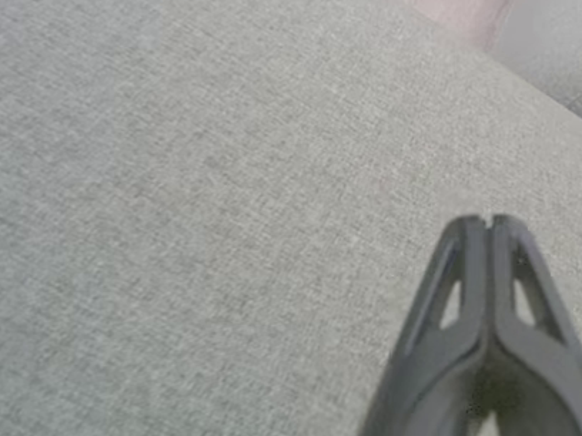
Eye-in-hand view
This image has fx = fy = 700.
[INFO] point (253, 201) vs point (350, 44) farther: Point (350, 44).
[INFO] nearer of point (525, 89) and point (211, 130): Point (211, 130).
[INFO] dist point (549, 12) to point (211, 130): 26.5 in.
[INFO] point (394, 151) depth from viewpoint: 10.2 in.
[INFO] measured distance point (141, 304) to point (350, 44): 6.7 in.
[INFO] point (549, 12) range from camera: 30.6 in.
